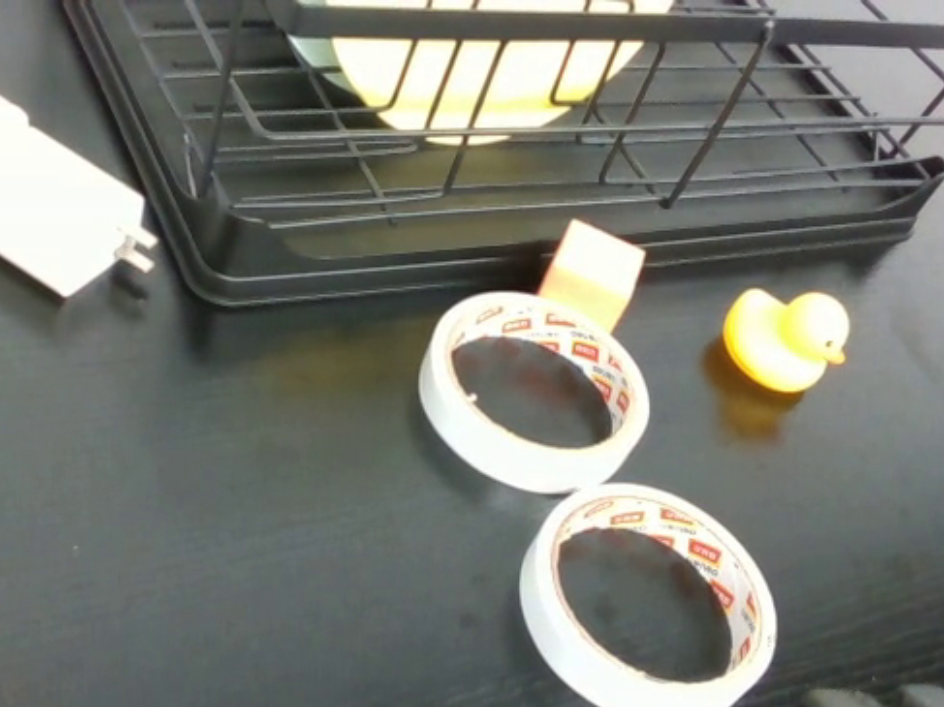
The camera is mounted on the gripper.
Q1. From the camera's point of view, which is nearer: the rack or the tape roll near column 512, row 460?
[a] the tape roll
[b] the rack
A1. [a]

Q2. What does the yellow rubber duck measure across?
[a] 28 mm
[b] 96 mm
[c] 15 mm
[d] 52 mm
A2. [d]

Q3. Check whether the width of the tape roll near column 512, row 460 is under 200 mm.
[a] Yes
[b] No
A3. [a]

